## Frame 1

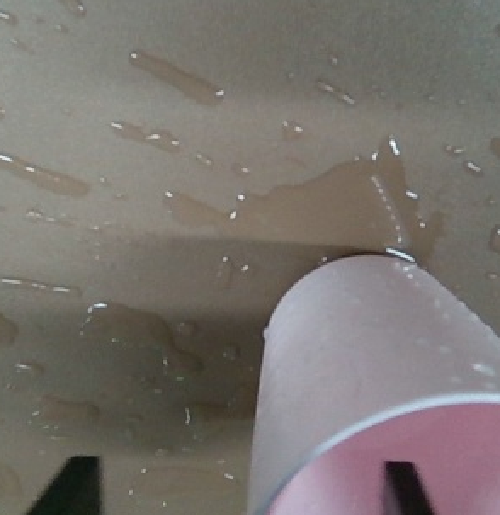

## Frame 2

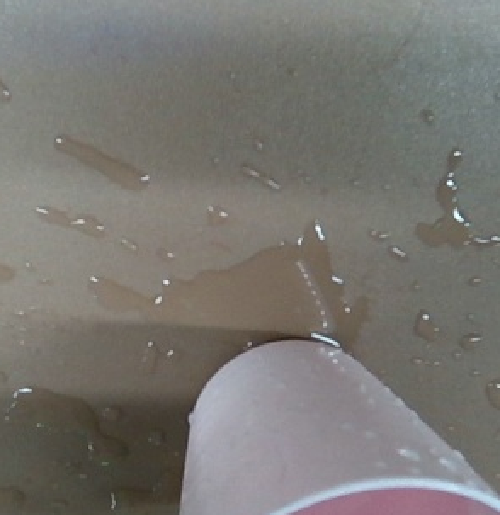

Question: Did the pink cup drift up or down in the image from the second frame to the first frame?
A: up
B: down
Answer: A

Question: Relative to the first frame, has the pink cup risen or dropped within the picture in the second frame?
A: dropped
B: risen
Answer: A

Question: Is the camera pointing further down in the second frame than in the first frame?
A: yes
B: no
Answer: B

